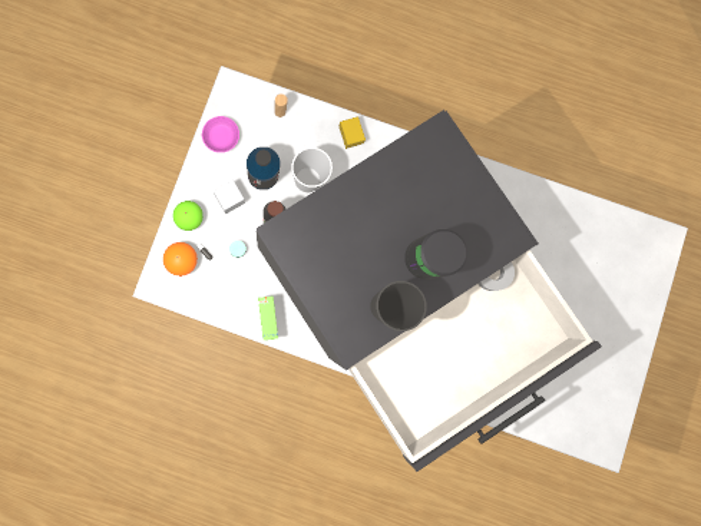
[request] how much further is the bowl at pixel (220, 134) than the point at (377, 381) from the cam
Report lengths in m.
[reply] Roughly 0.169 m.
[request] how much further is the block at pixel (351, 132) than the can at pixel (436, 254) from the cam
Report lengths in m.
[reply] Roughly 0.346 m.
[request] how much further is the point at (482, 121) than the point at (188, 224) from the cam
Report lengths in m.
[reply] Roughly 0.895 m.
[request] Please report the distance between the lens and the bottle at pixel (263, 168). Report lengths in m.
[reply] About 1.147 m.
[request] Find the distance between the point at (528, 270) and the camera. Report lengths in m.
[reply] 1.128 m from the camera.
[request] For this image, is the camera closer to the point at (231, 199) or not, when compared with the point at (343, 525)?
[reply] Yes.
